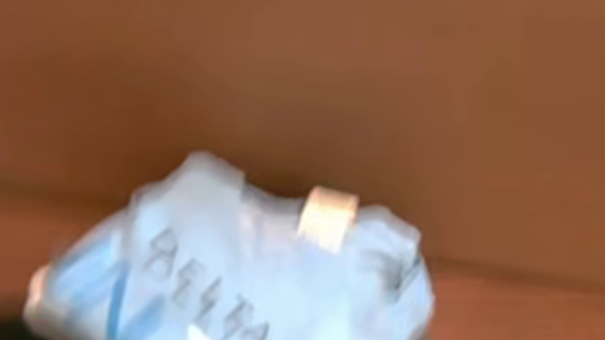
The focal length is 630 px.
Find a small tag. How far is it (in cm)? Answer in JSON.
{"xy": [327, 216], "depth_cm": 38.6}
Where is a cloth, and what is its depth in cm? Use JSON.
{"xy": [249, 329], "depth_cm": 34.0}
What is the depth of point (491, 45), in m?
0.349
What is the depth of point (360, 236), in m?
0.388
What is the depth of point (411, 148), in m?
0.431
